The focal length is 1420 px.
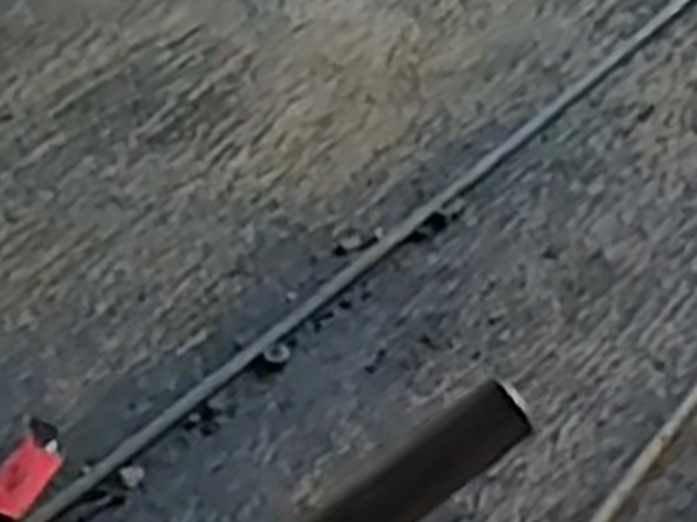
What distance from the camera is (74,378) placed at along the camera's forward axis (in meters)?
1.133

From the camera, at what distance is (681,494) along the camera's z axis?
0.989 meters

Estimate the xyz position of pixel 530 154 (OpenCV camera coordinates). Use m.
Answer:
(0.163, -0.094, 1.281)

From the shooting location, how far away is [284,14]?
1.477 meters

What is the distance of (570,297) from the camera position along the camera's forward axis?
45.09 inches

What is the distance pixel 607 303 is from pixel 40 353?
46.1cm

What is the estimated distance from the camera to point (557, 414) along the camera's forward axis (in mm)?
1061

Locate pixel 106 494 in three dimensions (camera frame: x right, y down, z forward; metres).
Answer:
(-0.179, 0.173, 1.042)

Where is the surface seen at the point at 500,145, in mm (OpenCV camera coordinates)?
(137, -104, 1293)

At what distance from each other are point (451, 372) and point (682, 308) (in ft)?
0.628

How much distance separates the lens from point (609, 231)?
47.15 inches

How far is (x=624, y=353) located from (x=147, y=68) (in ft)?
1.965

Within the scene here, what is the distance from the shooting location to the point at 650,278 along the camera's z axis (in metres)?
1.151

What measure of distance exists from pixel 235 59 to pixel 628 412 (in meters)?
0.590

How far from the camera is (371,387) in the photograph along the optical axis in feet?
3.599

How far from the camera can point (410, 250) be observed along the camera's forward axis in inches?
47.52

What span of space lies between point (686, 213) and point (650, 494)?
0.301 m

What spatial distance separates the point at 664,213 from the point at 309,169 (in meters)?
0.317
